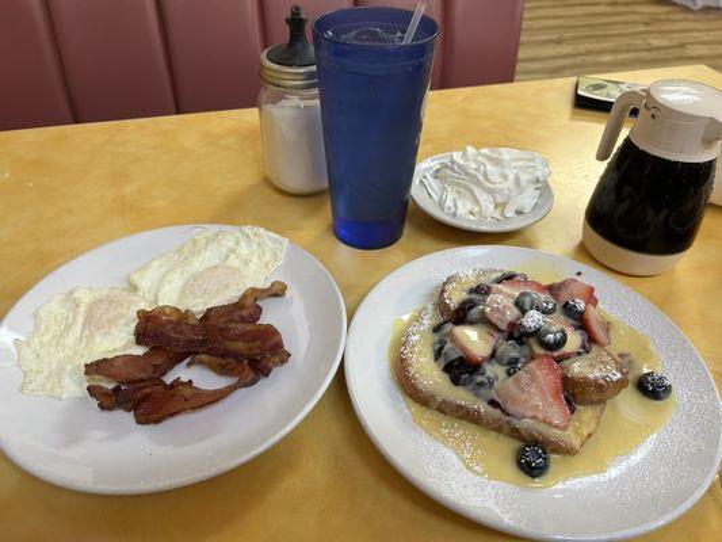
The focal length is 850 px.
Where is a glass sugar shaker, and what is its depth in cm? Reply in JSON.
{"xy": [291, 113], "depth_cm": 66.8}
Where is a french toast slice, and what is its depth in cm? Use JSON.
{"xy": [470, 405], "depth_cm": 52.8}
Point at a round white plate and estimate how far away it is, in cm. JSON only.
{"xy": [476, 222], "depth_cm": 67.0}
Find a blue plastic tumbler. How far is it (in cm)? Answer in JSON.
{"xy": [370, 117], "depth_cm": 60.1}
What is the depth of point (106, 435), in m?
0.513
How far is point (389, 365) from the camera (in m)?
0.562
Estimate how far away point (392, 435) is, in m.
0.516
